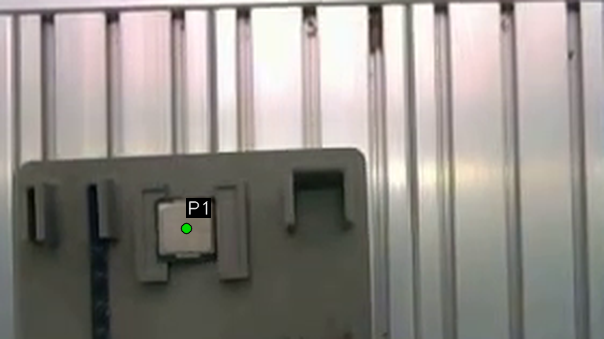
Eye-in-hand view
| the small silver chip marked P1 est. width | 3.2 cm |
